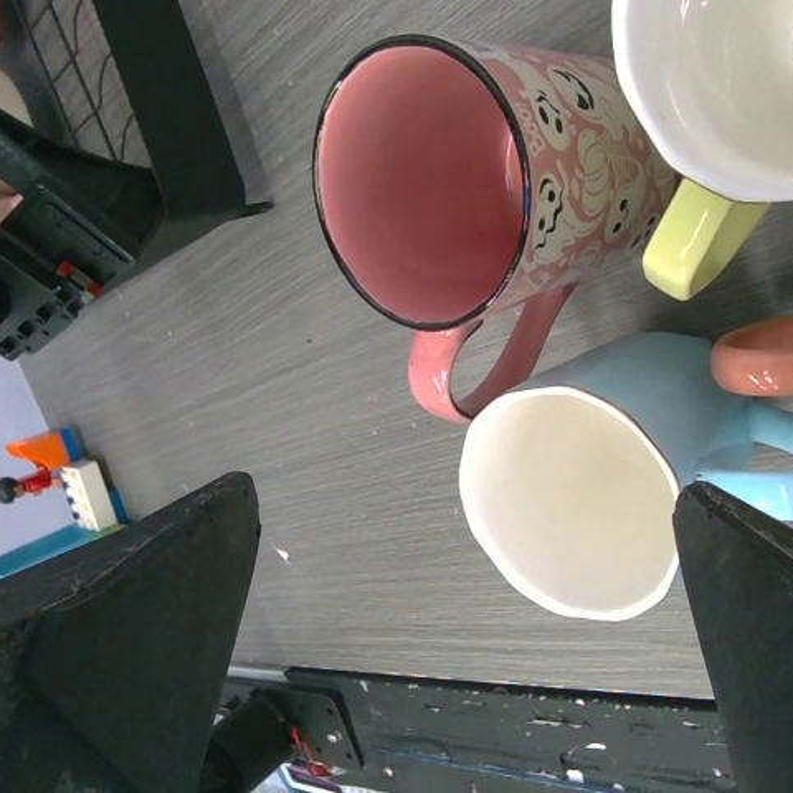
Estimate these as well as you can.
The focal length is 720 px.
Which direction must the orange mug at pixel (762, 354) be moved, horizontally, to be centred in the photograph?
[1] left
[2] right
1

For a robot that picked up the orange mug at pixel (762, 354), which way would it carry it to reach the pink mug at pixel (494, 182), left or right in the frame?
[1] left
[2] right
1

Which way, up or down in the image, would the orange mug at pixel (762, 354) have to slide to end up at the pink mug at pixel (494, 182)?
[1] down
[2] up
2

